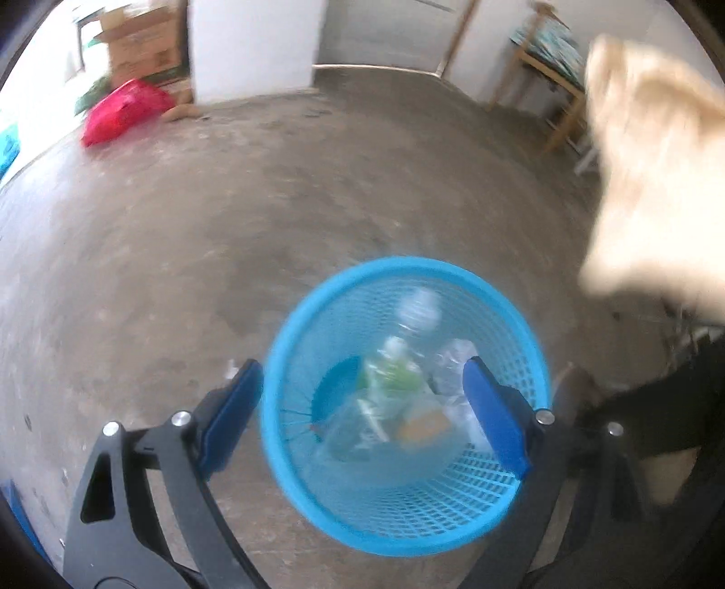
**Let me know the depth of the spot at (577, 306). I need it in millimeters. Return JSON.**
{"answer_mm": 584}

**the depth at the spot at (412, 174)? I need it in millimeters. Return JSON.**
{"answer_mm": 637}

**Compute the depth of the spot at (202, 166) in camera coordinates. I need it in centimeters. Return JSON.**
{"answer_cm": 51.2}

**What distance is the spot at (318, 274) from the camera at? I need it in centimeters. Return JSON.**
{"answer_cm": 45.6}

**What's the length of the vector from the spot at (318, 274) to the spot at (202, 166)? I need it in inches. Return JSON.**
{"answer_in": 15.4}

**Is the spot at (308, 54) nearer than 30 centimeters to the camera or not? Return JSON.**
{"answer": false}

